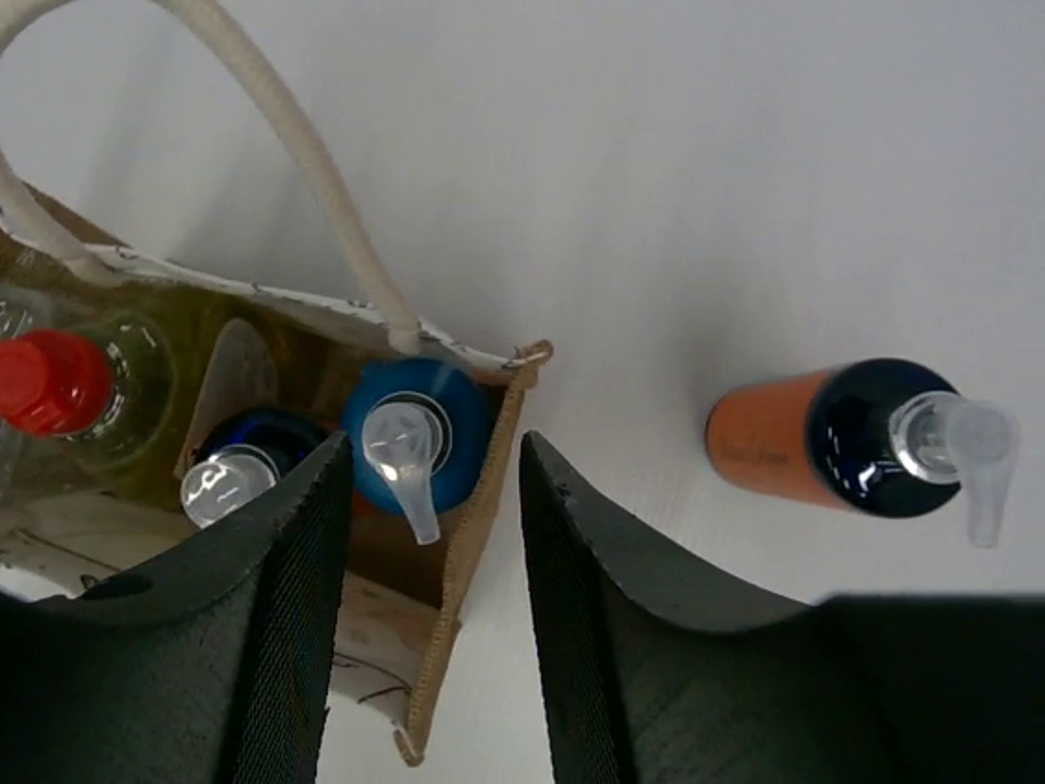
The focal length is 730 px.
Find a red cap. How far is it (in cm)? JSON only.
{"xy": [47, 380], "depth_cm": 19.1}
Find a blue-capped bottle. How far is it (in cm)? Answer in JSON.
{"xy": [417, 421], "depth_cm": 20.9}
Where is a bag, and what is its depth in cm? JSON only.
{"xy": [21, 238], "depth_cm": 24.4}
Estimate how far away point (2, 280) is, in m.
0.27
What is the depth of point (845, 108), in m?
0.40
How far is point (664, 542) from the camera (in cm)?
9.2
